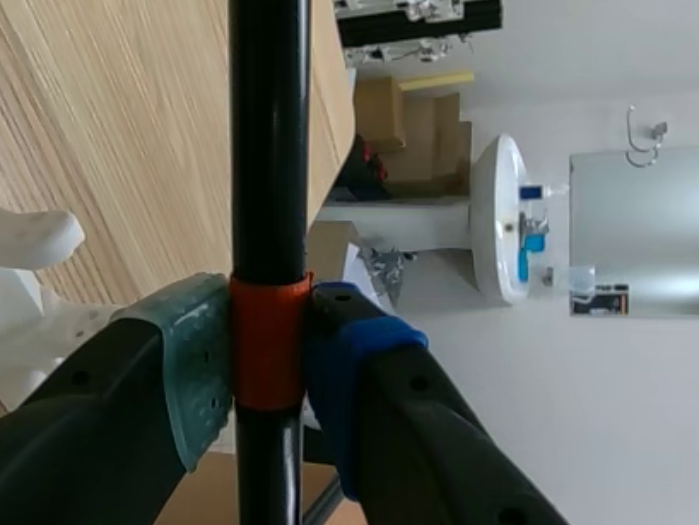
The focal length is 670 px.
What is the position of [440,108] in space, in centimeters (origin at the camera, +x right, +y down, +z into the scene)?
(30.9, -52.5, 231.9)

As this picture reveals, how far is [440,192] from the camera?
238.3 centimetres

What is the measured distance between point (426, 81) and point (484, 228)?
1.758 feet

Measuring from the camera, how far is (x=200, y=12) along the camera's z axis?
414 mm

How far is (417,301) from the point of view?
2383 millimetres

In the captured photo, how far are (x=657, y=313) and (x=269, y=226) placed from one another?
2280 mm

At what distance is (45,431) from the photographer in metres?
0.074

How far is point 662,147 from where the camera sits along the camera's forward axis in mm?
2190

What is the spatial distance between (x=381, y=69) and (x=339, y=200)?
492mm

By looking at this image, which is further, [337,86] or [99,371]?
[337,86]

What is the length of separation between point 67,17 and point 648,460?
2186 millimetres

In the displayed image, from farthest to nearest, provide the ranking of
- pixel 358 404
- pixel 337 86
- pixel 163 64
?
pixel 337 86 → pixel 163 64 → pixel 358 404

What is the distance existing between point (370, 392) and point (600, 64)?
2.302 meters

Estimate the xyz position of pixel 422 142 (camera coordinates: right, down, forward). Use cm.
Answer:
(25.0, -40.7, 230.9)

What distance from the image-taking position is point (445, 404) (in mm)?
84

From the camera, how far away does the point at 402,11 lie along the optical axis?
1.712 metres

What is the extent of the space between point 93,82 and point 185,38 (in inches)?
3.72

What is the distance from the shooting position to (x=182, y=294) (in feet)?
0.344

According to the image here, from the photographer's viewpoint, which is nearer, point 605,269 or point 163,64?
point 163,64

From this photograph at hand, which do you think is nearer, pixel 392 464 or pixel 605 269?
pixel 392 464

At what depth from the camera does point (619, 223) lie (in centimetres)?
221.6

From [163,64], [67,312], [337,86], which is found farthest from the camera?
[337,86]

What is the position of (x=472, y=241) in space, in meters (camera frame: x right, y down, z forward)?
(0.392, -0.064, 2.152)
